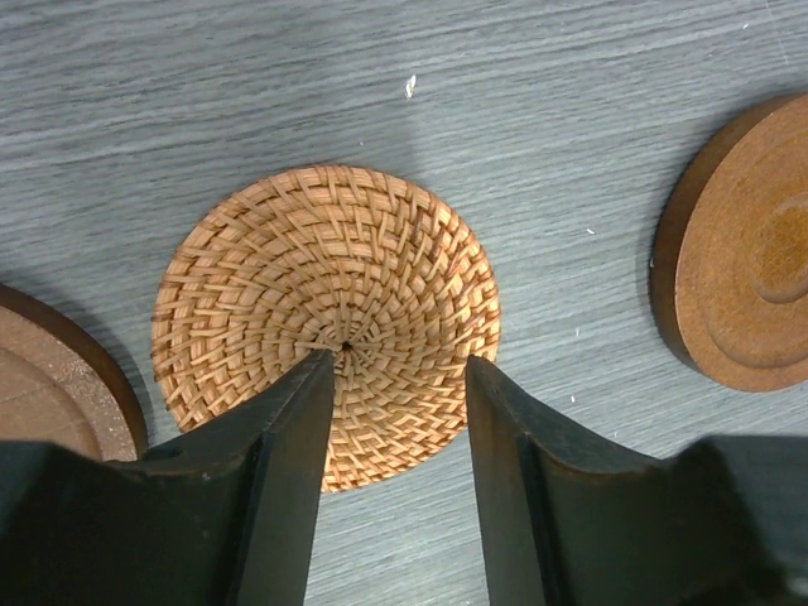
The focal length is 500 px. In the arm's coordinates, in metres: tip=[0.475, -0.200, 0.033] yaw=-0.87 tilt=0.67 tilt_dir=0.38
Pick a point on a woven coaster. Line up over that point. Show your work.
Woven coaster: at (344, 259)
Where the gripper would land: (393, 355)
Offset right in the picture: about -0.015 m
Offset up in the picture: about 0.031 m
Picture right, in the arm's axes = (cos(yaw), sin(yaw)) = (cos(-0.87), sin(-0.87)) = (0.645, -0.764)
Picture up, in the arm's axes = (-sin(yaw), cos(yaw)) = (0.764, 0.645)
Move = offset right * picture right + offset up * picture up = -0.015 * (0.645, -0.764) + 0.031 * (0.764, 0.645) = (0.014, 0.031) m
Goal = tip + move = (0.475, -0.200) + (0.014, 0.031) = (0.489, -0.169) m
Length of the move = sqrt(0.014^2 + 0.031^2) = 0.034 m
Already lined up (within 0.02 m)? 0.034 >= 0.02, so no
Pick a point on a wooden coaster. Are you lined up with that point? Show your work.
Wooden coaster: at (730, 246)
Where the gripper would land: (393, 355)
Offset right in the picture: about 0.118 m
Offset up in the picture: about 0.033 m
Picture right, in the arm's axes = (cos(yaw), sin(yaw)) = (cos(-0.87), sin(-0.87)) = (0.645, -0.764)
Picture up, in the arm's axes = (-sin(yaw), cos(yaw)) = (0.764, 0.645)
Move = offset right * picture right + offset up * picture up = 0.118 * (0.645, -0.764) + 0.033 * (0.764, 0.645) = (0.101, -0.069) m
Goal = tip + move = (0.475, -0.200) + (0.101, -0.069) = (0.576, -0.269) m
Length of the move = sqrt(0.101^2 + (-0.069)^2) = 0.122 m
Lined up (within 0.02 m)? 0.122 >= 0.02, so no
